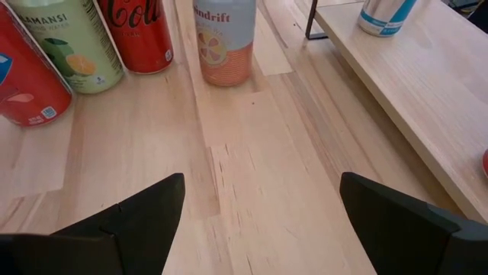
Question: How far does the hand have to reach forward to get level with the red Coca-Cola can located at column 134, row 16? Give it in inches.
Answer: 7.3 in

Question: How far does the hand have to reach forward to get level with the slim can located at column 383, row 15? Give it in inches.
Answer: 9.0 in

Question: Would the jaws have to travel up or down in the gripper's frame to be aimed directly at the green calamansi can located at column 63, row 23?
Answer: up

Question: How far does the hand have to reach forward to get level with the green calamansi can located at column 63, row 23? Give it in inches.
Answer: 5.9 in

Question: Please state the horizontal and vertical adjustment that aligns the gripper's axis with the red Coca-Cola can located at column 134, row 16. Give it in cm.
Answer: 12.2 cm left, 8.6 cm up

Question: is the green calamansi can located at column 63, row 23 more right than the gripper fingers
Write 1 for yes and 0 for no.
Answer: 0

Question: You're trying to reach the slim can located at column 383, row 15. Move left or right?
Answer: right

